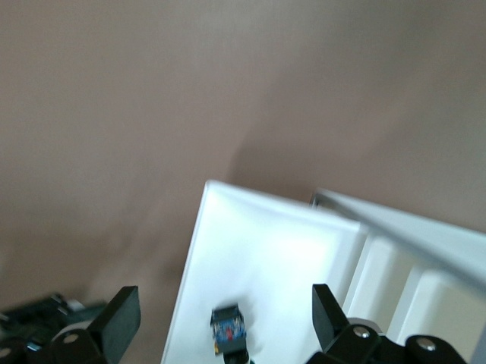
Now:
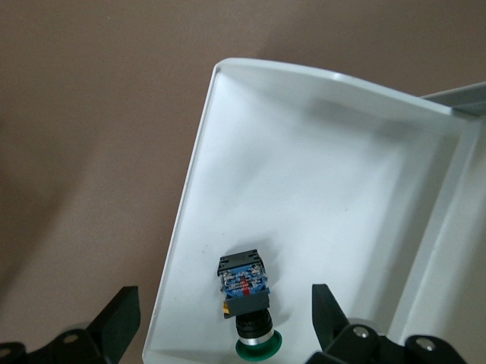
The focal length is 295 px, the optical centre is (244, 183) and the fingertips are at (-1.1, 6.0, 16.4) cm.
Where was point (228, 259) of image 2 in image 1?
[218, 313]
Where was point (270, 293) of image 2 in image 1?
[247, 335]
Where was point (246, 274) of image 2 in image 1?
[230, 326]
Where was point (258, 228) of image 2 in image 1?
[238, 288]
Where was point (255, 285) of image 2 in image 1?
[236, 333]
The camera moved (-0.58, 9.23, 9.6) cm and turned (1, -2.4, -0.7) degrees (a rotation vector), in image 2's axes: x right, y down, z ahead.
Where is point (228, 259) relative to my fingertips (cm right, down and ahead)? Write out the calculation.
In image 1: (218, 313)
Lens distortion: small
With the camera's turn undone = (218, 313) rotated by (-1, 2.4, 0.7) degrees = (229, 319)
Disparity in y = 319 − 259 = 60 px
Pixels from centre = 319 − 183 = 136 px
Depth = (focal length × move down − pixels from centre × move ahead) / disparity = (295 × 9.23 − 136 × 9.6) / 60 = (2722.85 − 1305.6) / 60 = 1417.25 / 60 = 23.6 cm
Right of the camera = (x − centre x) × depth / focal length = (228 − 244) × 23.6 / 295 = -1.3 cm
Down from the camera = (y − centre y) × depth / focal length = (259 − 183) × 23.6 / 295 = 6.1 cm
Offset = (right, down, depth) − fingertips = (-1.3, 6.1, 23.6) − (-1.1, 6.0, 16.4) = (-0.2, 0.1, 7.2) cm
Would the fingertips close on that exact spot? no
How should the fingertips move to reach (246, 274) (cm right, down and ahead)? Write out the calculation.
In image 1: (230, 326)
Lens distortion: small
With the camera's turn undone = (230, 326) rotated by (-1, 2.4, 0.7) degrees = (241, 332)
Disparity in y = 332 − 274 = 58 px
Pixels from centre = 332 − 183 = 149 px
Depth = (focal length × move down − pixels from centre × move ahead) / disparity = (295 × 9.23 − 149 × 9.6) / 58 = (2722.85 − 1430.4) / 58 = 1292.45 / 58 = 22.3 cm
Right of the camera = (x − centre x) × depth / focal length = (246 − 244) × 22.3 / 295 = 0.2 cm
Down from the camera = (y − centre y) × depth / focal length = (274 − 183) × 22.3 / 295 = 6.9 cm
Offset = (right, down, depth) − fingertips = (0.2, 6.9, 22.3) − (-1.1, 6.0, 16.4) = (1.3, 0.9, 5.9) cm
Would the fingertips close on that exact spot? no
